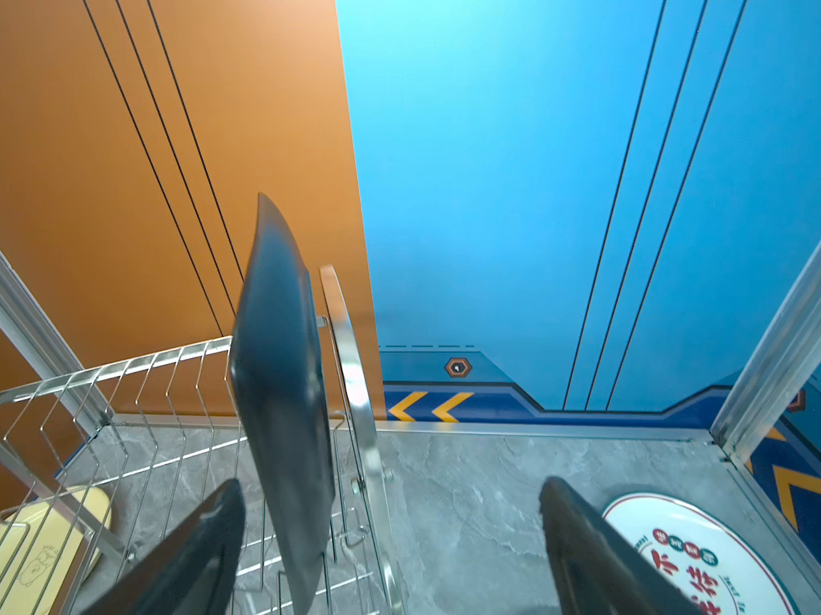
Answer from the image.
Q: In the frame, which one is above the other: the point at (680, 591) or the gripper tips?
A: the gripper tips
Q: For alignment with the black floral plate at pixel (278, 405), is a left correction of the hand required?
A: yes
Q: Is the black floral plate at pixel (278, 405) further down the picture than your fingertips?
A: no
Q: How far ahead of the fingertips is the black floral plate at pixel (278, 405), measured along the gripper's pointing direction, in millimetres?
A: 29 millimetres
